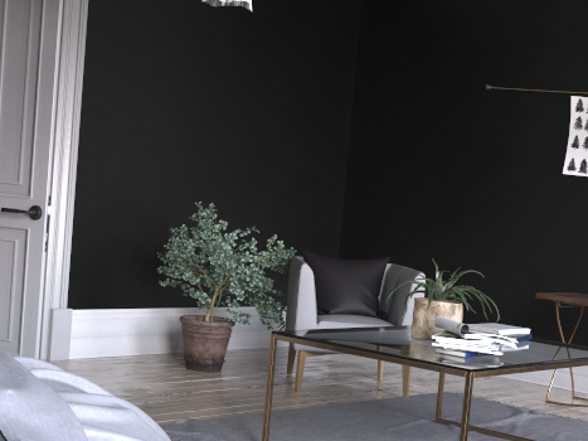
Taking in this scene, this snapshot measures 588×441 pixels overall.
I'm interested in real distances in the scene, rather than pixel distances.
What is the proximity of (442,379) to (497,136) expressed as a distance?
2829mm

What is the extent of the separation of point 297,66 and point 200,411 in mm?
3706

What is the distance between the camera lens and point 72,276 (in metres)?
7.39

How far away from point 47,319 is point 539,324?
353 centimetres

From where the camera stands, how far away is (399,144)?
908 centimetres

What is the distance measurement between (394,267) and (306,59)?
223 centimetres

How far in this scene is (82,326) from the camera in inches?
293

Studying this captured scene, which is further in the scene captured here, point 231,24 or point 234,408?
point 231,24

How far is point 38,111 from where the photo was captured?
19.6ft

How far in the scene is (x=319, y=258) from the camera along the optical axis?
7299mm

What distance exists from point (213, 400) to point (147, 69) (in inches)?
100

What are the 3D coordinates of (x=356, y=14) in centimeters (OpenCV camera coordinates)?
(52, -169, 937)

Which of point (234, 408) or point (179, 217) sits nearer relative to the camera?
point (234, 408)

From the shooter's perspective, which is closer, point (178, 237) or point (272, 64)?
point (178, 237)

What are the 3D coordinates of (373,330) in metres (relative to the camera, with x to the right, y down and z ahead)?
(0.39, 0.55, 5.52)

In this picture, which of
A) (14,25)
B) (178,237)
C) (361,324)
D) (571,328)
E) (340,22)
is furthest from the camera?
(340,22)

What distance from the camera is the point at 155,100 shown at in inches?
308

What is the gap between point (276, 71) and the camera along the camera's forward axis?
8.71 metres

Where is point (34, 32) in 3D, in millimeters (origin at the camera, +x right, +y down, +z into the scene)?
(-1380, -997, 6022)

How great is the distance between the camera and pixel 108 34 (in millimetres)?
7479

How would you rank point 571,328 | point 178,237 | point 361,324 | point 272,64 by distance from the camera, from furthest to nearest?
point 272,64 > point 571,328 > point 178,237 > point 361,324

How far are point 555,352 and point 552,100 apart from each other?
3.33 m

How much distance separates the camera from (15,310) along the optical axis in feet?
19.8
